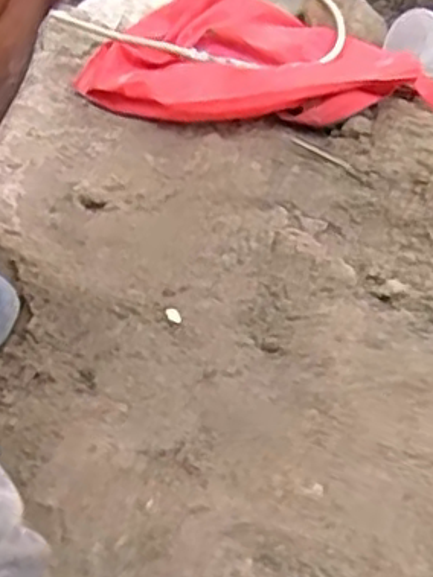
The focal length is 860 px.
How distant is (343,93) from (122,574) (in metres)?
0.529

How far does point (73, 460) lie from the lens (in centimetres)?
61.9

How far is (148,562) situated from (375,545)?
0.156 m

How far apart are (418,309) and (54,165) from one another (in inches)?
15.70

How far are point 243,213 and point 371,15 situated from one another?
1.369 ft

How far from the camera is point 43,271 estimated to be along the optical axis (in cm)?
76.8

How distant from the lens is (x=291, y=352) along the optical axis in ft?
2.336

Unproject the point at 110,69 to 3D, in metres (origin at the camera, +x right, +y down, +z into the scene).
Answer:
(-0.117, -0.243, 0.939)

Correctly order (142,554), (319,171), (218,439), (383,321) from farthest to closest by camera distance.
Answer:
(319,171)
(383,321)
(218,439)
(142,554)

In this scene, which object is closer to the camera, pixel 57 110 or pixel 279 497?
pixel 279 497

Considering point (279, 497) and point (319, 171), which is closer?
point (279, 497)

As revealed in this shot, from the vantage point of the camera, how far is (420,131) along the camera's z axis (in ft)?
2.858

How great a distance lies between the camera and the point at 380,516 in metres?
0.616

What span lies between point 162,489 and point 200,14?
59.0 centimetres

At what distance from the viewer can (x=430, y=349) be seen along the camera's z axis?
2.313 feet

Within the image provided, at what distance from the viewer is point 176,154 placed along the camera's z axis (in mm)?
903

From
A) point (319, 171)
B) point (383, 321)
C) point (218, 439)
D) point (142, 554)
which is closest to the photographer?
point (142, 554)

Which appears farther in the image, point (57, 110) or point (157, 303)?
point (57, 110)

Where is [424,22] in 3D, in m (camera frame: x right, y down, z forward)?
(0.254, -0.325, 1.022)

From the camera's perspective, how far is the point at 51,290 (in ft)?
2.472

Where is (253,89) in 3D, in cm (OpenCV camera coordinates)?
(4.0, -21.2, 89.7)

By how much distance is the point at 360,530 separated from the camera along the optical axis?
61.0 cm

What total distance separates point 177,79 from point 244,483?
18.81 inches
